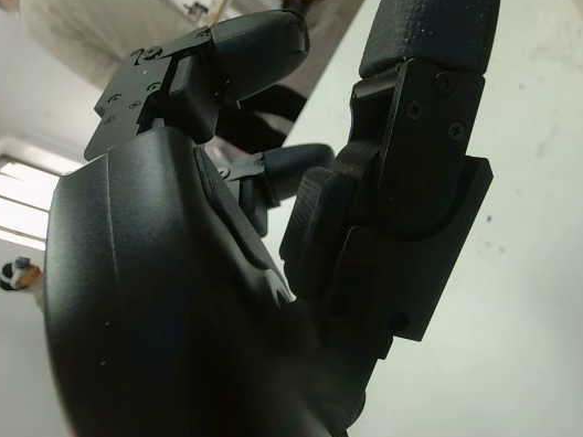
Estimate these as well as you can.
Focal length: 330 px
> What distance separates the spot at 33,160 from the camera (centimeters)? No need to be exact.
roughly 390 cm
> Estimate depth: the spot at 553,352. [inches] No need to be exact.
roughly 6 in
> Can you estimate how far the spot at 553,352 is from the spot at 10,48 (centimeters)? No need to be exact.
roughly 455 cm
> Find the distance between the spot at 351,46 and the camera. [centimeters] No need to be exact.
roughly 66 cm
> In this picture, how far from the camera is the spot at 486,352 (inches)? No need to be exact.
roughly 7 in
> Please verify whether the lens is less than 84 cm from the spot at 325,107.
yes
